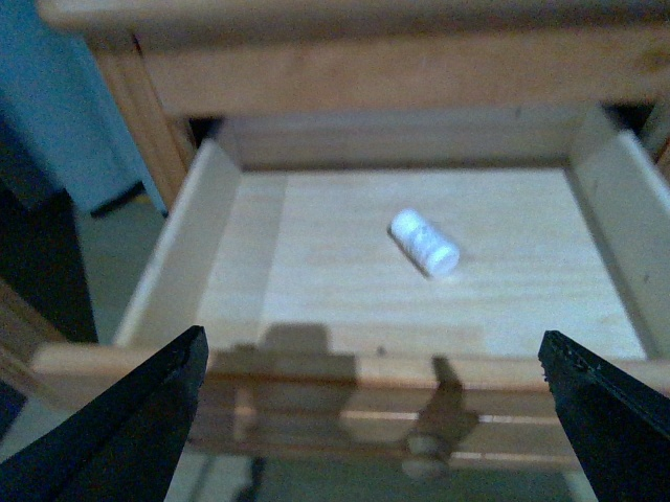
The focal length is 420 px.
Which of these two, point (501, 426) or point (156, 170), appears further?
point (156, 170)

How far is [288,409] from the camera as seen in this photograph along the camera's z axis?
0.679 feet

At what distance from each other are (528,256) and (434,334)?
110 millimetres

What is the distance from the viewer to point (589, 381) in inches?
3.33

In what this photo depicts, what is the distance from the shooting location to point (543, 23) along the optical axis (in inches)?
9.79

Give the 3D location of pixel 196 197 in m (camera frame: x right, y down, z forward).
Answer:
(-0.108, -0.047, 0.326)

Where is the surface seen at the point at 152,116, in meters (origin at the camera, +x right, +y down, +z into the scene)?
(-0.138, -0.106, 0.314)

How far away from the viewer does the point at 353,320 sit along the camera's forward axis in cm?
32.3

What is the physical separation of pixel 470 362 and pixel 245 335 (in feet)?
0.614

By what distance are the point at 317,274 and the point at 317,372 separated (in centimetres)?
17.3

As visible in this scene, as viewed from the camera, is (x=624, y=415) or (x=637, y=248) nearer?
(x=624, y=415)

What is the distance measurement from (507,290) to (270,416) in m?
0.211

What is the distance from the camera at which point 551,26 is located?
25.1 cm

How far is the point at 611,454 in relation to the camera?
8.0 centimetres

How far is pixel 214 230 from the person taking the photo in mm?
362

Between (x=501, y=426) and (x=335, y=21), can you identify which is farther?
(x=335, y=21)

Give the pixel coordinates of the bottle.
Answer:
(425,242)

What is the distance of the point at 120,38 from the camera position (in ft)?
0.883
